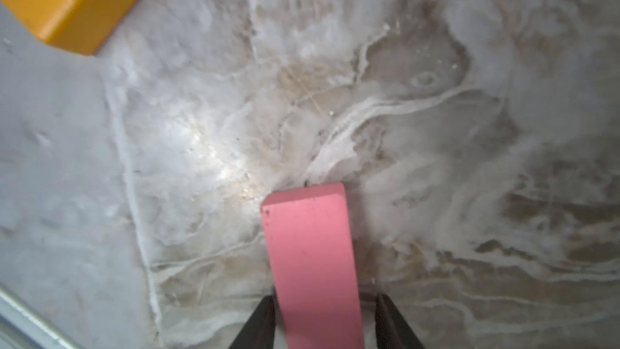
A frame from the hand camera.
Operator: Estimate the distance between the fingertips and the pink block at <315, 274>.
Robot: 0.025 m
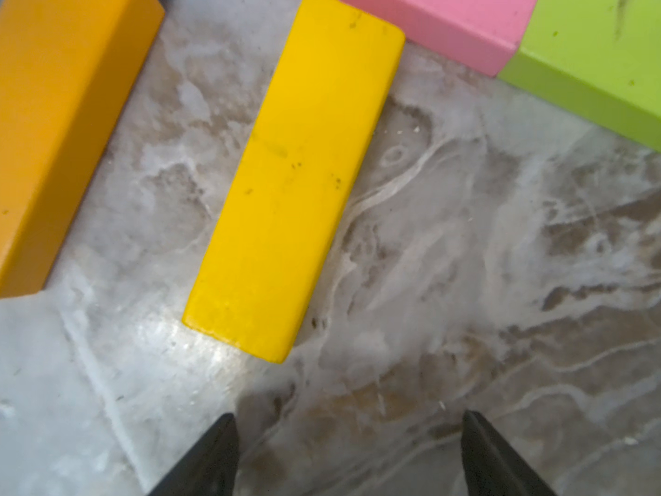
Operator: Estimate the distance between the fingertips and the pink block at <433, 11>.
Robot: 0.113 m
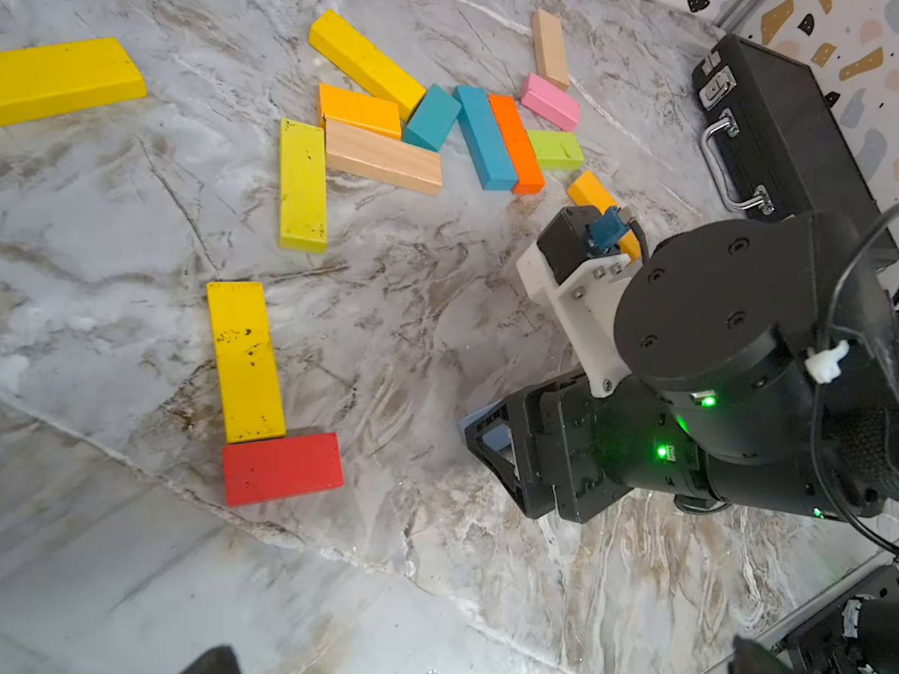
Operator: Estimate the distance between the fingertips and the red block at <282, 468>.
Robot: 0.204 m
